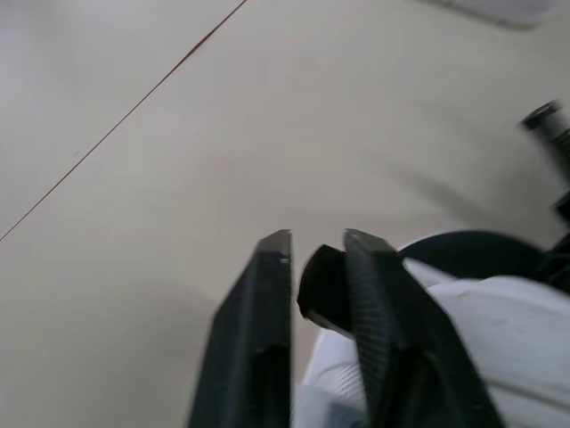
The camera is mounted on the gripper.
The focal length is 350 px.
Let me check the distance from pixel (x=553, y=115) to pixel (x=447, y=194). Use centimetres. 5.7 centimetres
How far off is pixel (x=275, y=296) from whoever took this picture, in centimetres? 6.6 centimetres
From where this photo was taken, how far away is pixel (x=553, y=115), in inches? 6.0 inches
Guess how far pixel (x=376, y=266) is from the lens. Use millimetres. 74 millimetres
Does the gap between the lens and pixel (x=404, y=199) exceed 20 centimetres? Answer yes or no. no
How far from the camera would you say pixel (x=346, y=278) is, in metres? 0.089 metres
